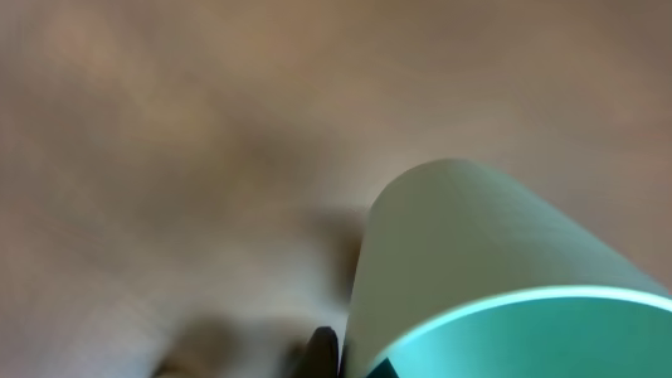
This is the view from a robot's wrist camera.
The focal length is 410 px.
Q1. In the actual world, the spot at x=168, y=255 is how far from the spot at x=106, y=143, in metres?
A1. 0.119 m

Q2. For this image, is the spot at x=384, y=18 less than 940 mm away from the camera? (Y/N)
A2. Y

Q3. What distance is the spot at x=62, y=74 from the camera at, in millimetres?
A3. 387 mm

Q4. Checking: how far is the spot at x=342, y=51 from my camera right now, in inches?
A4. 16.6 in

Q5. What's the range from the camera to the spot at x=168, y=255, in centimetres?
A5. 38.5 cm

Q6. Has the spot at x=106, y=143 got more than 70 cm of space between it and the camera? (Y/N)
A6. N

